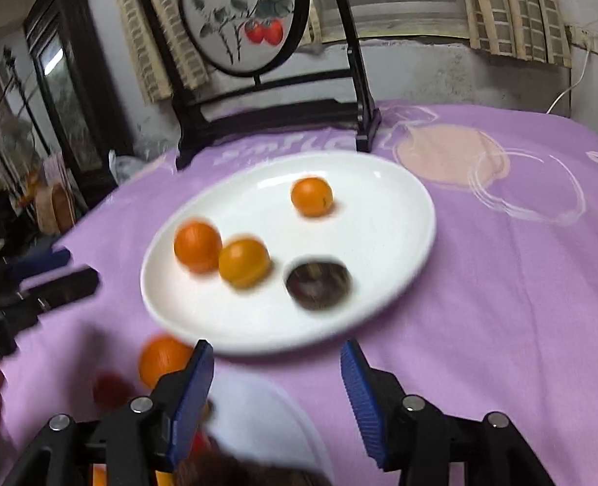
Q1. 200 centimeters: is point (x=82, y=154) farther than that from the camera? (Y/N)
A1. N

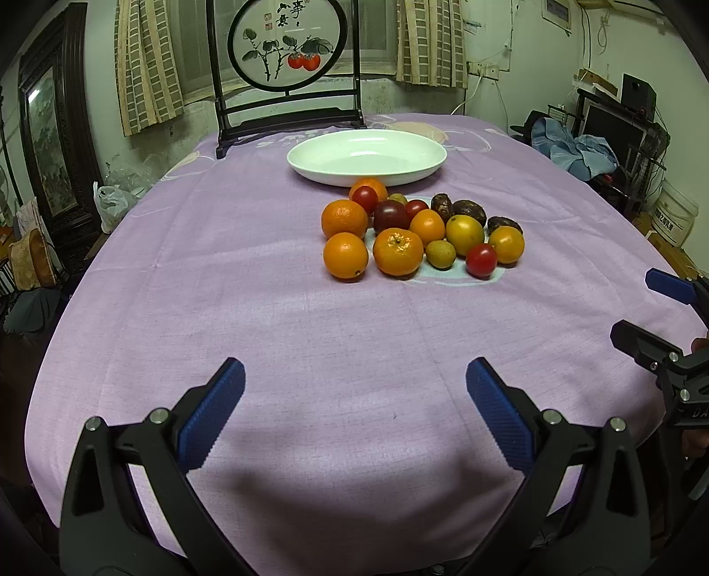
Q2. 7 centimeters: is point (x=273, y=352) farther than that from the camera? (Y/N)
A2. Y

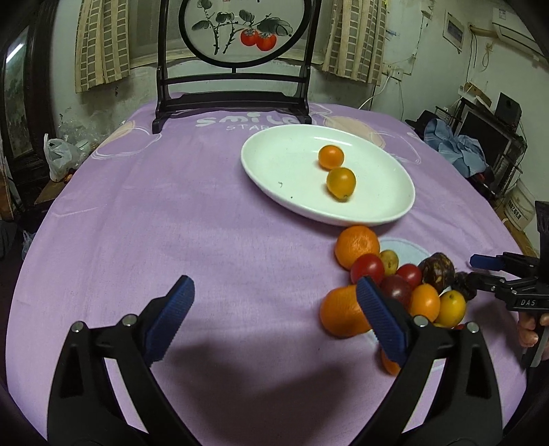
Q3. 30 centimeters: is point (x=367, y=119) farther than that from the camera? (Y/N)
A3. Y

